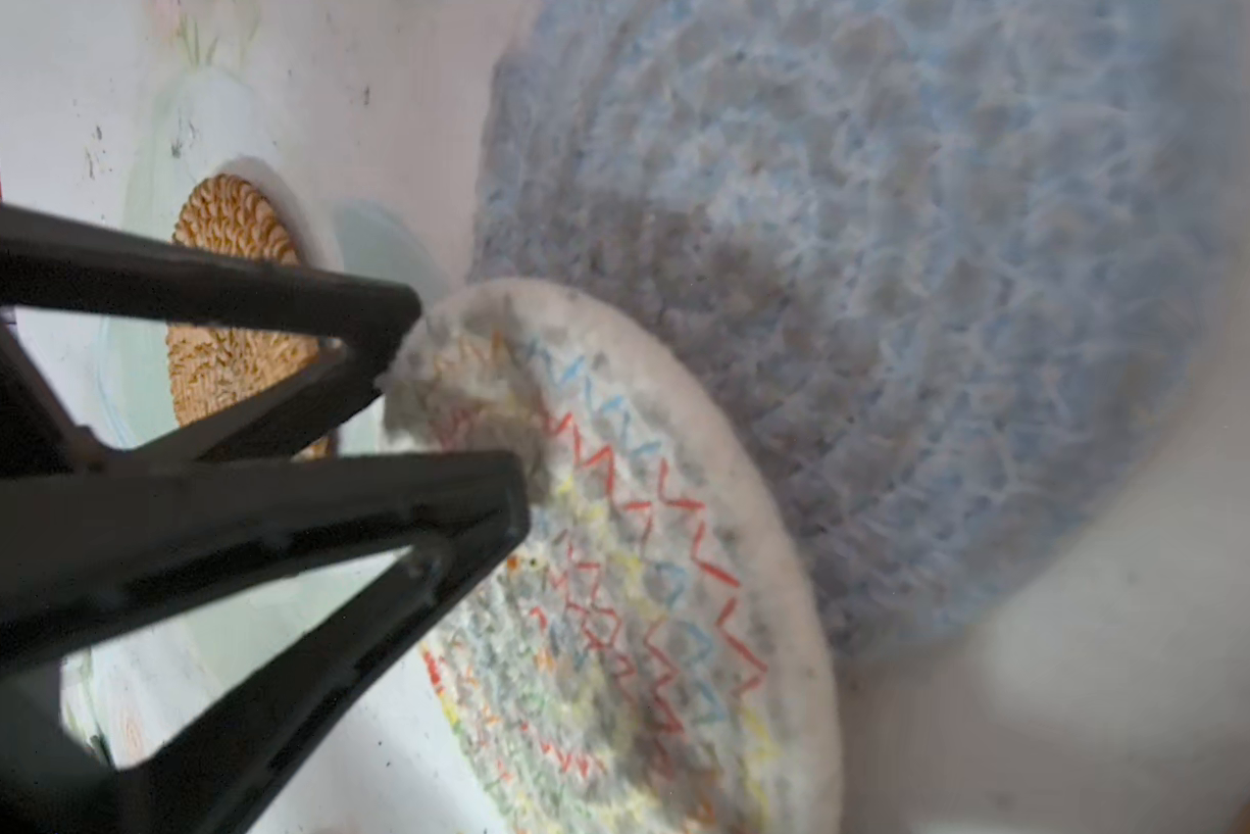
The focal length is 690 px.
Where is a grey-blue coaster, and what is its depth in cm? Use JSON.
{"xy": [864, 124], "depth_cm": 7.5}
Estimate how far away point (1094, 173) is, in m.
0.06
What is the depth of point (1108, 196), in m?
0.06
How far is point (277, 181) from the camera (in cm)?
17.6
